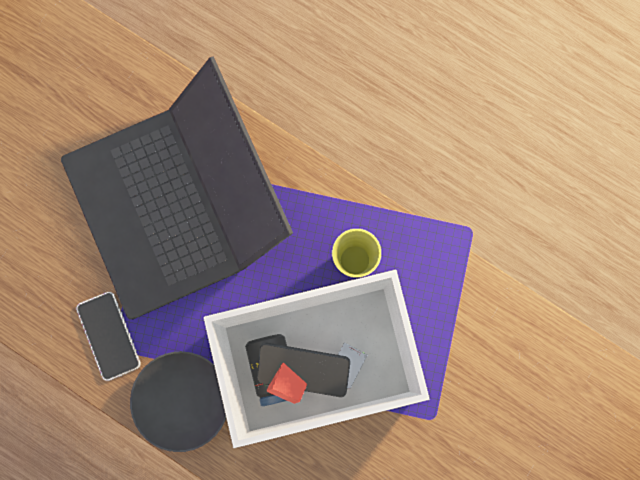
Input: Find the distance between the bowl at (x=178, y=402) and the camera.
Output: 1.68 m.
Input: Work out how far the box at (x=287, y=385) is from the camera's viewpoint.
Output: 1.59 m.
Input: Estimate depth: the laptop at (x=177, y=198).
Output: 1.72 m.
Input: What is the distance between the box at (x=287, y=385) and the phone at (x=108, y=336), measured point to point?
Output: 0.34 m.
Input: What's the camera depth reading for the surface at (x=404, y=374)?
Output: 1.69 m.
